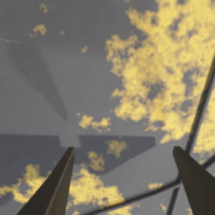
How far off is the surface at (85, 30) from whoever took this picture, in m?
0.107 m.
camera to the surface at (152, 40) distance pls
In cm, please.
10.6 cm.
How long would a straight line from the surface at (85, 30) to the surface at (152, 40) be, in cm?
4.3 cm.
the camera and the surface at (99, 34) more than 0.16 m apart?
No.
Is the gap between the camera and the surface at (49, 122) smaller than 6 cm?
No.
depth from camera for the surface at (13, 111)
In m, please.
0.122 m.
